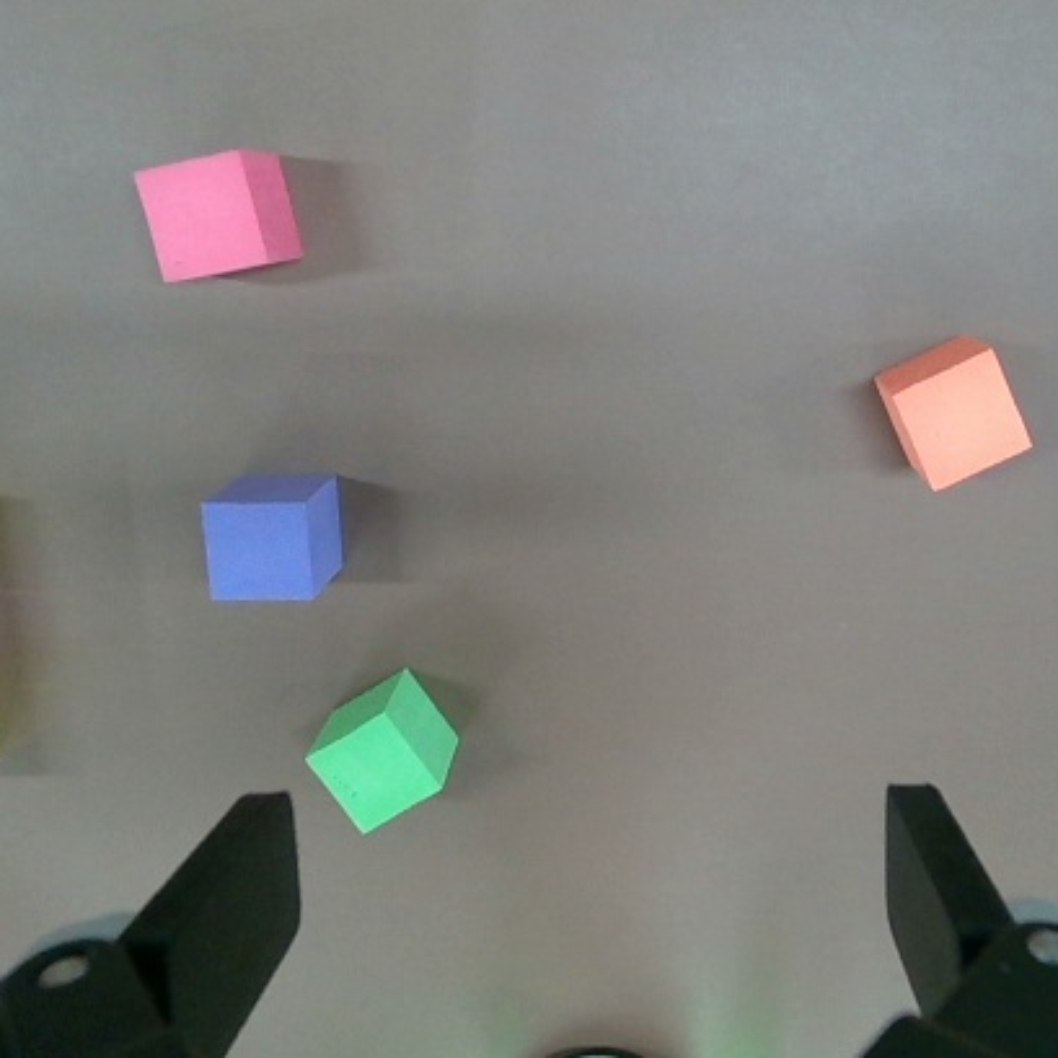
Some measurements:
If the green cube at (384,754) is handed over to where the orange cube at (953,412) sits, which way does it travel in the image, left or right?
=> right
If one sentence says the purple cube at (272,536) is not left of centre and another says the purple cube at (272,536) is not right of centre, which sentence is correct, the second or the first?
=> the second
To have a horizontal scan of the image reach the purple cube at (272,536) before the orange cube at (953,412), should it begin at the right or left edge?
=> left
